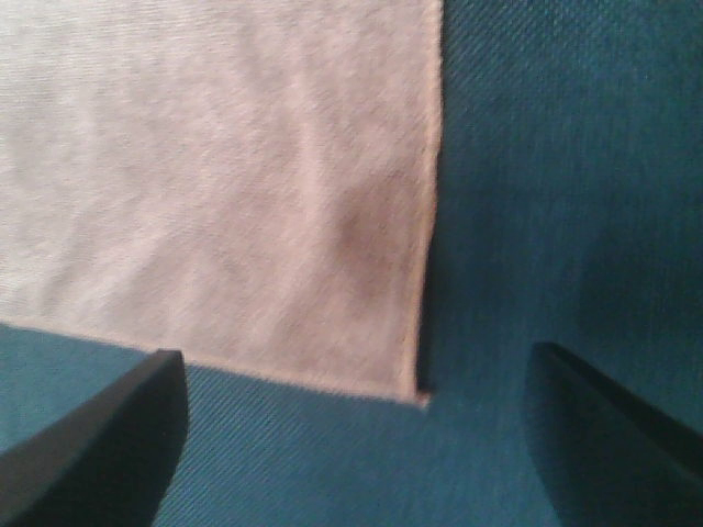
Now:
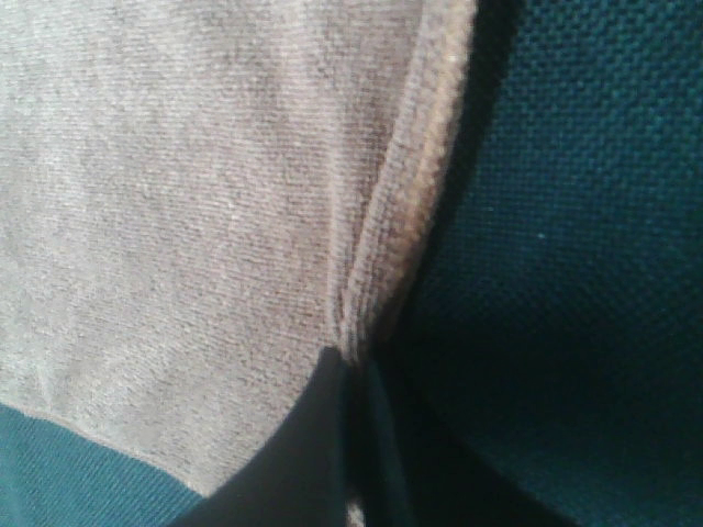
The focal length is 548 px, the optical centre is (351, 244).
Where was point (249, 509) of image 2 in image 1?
on the gripper
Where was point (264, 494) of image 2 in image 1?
on the gripper
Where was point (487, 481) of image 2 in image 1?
on the gripper
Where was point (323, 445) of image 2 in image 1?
on the gripper
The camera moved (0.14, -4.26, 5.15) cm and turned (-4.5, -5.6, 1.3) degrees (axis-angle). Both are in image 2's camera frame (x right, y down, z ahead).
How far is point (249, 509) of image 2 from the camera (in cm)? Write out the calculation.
Match in image 1: it moves with the camera, so can't triangulate
Depth by eye ≈ 6.3 cm
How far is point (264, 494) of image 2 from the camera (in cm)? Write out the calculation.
Match in image 1: it moves with the camera, so can't triangulate
Depth by eye ≈ 6.6 cm
